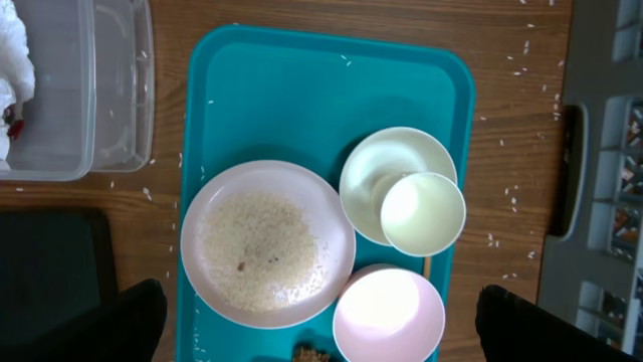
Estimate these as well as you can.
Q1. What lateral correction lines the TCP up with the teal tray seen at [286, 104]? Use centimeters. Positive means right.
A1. -3.9

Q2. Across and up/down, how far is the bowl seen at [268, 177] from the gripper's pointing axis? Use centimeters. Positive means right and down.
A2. (-5.8, 7.8)

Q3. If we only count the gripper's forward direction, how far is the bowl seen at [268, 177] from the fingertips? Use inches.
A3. 9.7

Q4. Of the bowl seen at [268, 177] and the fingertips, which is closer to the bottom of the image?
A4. the fingertips

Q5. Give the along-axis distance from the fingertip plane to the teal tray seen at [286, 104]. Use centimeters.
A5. 28.1

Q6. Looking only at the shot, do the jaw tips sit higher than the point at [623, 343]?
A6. yes

